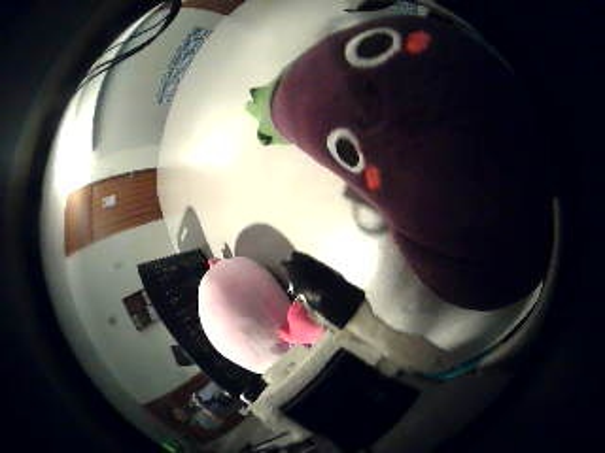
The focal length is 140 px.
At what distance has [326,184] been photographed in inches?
3.96

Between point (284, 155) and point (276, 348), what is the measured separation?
159mm

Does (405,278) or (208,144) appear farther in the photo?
(208,144)

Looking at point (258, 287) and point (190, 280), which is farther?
point (190, 280)

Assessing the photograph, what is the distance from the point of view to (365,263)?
0.100 meters

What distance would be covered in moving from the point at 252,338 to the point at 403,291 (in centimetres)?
12.1

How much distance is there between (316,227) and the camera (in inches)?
4.48

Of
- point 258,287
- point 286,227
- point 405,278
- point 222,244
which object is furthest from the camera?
point 222,244

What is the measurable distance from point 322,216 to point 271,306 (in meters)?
0.083

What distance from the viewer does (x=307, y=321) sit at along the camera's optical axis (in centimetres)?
8.8

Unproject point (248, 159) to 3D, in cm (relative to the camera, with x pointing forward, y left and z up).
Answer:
(13.3, 5.1, 6.4)

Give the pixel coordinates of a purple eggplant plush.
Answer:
[426,161]

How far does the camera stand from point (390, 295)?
0.094m

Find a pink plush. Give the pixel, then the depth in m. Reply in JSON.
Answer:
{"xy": [242, 316], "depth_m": 0.089}

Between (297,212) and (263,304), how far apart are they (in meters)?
0.080

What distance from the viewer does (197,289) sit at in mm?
218

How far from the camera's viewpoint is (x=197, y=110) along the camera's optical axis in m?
0.168

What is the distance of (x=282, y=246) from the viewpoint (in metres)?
0.138

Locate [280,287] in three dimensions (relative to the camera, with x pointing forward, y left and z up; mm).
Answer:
(129, 17, -63)
